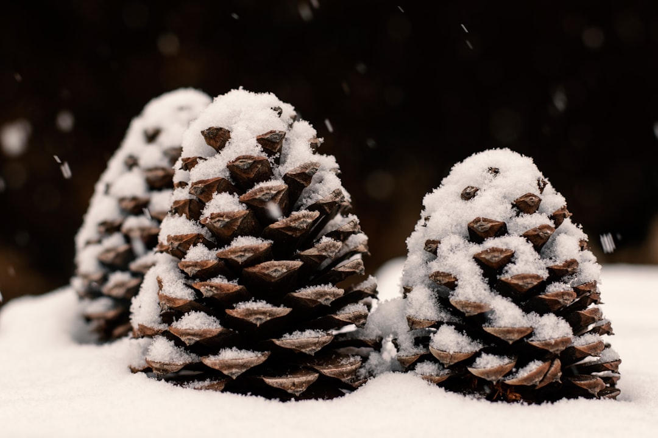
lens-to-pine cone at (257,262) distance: 10.8 inches
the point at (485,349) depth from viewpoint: 10.6 inches
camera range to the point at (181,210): 11.4 inches
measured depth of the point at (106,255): 14.9 inches
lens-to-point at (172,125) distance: 15.4 inches
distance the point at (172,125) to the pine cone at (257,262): 5.9 inches
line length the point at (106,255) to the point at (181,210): 4.3 inches
